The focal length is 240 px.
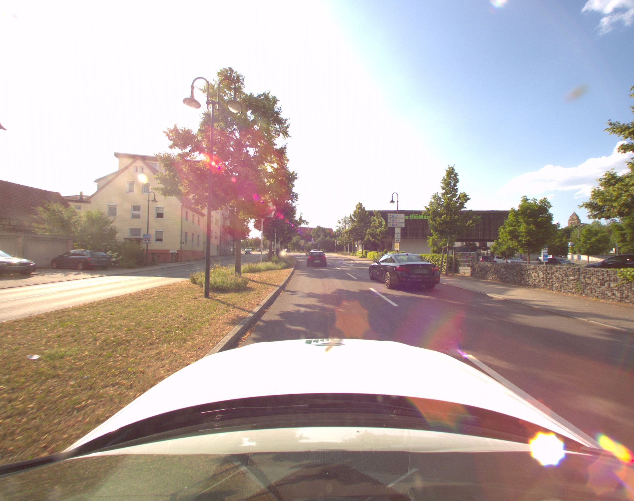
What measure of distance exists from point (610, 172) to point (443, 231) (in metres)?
7.17

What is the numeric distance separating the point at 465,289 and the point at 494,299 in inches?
70.8

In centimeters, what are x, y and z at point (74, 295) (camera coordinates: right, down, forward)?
(-866, 160, 831)

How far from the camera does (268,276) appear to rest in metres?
12.6

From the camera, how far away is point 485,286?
9116 mm

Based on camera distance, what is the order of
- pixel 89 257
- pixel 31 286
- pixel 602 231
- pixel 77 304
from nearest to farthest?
pixel 77 304 → pixel 31 286 → pixel 89 257 → pixel 602 231

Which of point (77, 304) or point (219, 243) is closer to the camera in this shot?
point (77, 304)

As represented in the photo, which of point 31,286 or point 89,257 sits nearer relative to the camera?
point 31,286

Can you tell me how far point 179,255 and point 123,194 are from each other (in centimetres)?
921

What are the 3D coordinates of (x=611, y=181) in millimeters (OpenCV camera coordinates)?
(7262, -1679, 5945)

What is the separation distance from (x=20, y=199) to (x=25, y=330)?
131ft

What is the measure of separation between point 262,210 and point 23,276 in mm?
13726

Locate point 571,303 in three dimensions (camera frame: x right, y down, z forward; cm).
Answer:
(654, 140, 621)

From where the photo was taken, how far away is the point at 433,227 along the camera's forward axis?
13.4 metres

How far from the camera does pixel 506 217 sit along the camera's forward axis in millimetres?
18972

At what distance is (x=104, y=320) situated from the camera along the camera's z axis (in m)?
4.69

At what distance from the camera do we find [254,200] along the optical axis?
10.2 m

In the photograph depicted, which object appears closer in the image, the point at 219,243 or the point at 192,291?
the point at 192,291

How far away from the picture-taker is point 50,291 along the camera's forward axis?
912 centimetres

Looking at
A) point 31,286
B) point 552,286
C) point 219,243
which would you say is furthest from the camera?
point 219,243

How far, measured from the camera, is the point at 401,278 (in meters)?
8.26

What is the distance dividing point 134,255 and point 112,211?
49.5ft

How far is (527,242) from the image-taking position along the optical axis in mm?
17074
